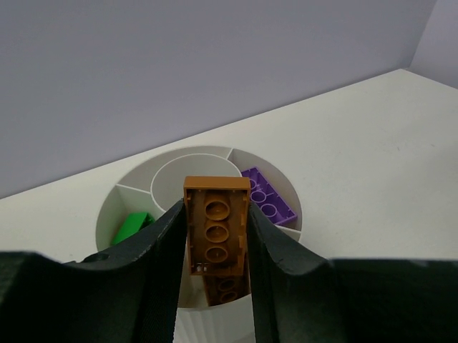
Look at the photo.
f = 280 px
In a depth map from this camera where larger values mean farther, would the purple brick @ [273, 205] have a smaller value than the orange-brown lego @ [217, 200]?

no

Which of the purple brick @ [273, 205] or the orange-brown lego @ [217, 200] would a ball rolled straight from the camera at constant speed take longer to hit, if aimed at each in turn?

the purple brick

